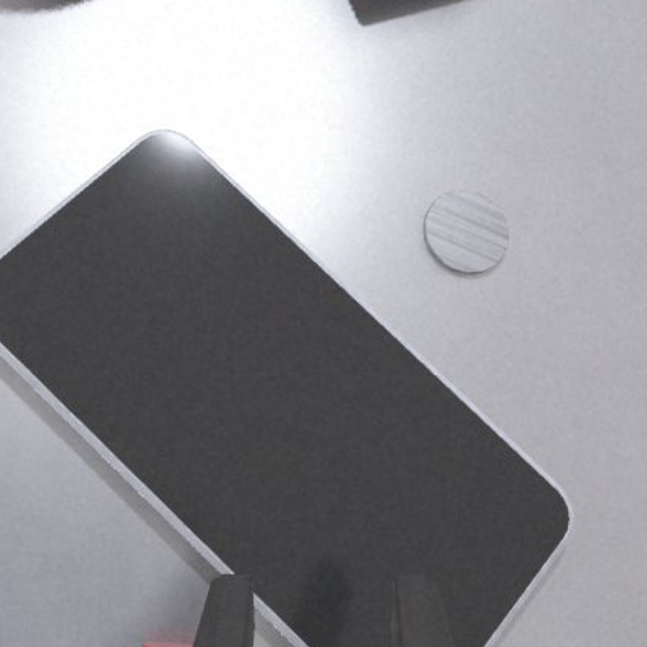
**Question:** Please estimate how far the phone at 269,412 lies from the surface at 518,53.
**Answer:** Approximately 5.3 in.

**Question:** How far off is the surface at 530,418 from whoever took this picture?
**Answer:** 8.4 in from the camera.

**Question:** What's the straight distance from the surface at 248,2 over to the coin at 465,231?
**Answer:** ~3.6 in

